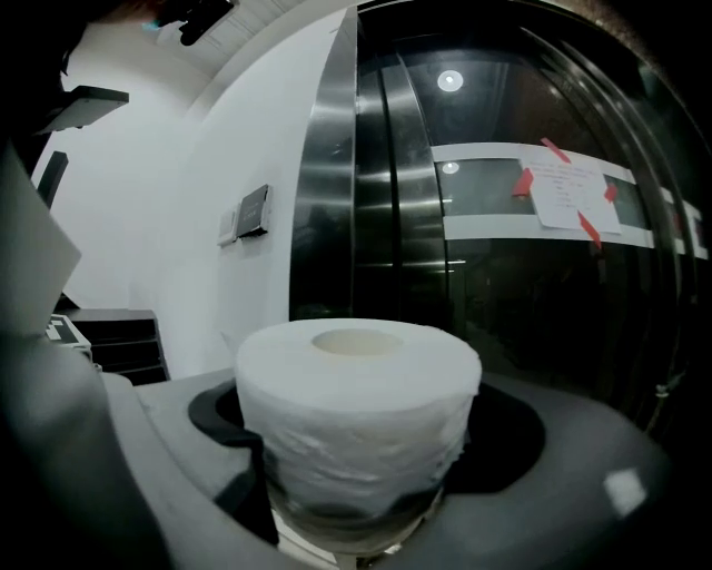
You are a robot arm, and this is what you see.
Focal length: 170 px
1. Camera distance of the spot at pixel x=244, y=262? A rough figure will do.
About 288 millimetres.
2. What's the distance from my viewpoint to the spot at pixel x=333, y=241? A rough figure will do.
Roughly 154 millimetres.
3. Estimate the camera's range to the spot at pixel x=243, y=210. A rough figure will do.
The depth is 283 millimetres.
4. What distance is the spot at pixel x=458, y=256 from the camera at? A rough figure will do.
Maybe 306 millimetres.
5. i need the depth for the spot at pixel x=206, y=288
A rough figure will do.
That's 362 millimetres.
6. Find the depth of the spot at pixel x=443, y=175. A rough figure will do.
It's roughly 318 millimetres from the lens.
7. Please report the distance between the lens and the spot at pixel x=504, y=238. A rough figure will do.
The spot at pixel x=504, y=238 sits about 270 millimetres away.
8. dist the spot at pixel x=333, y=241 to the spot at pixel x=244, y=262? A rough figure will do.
approx 238 millimetres
